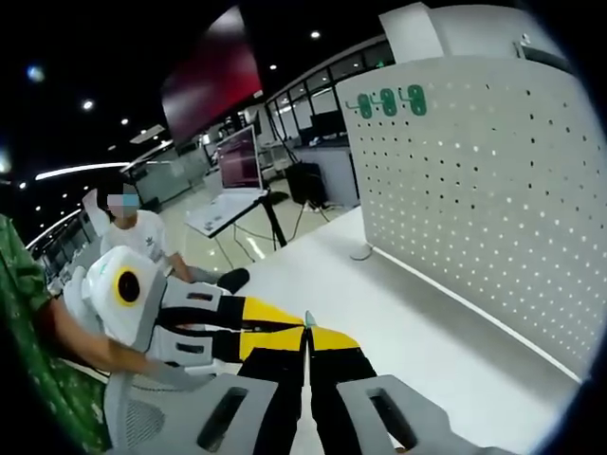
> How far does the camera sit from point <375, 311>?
31.8 cm
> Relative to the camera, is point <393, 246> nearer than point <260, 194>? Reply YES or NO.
YES
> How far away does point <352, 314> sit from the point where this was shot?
32.7 cm
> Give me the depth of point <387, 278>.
37.3 cm
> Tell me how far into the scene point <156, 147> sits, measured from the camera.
433.3 cm
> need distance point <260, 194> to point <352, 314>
50.1 cm
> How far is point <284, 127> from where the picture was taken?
539.8 cm
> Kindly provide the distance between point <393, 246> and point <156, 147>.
668.8 cm
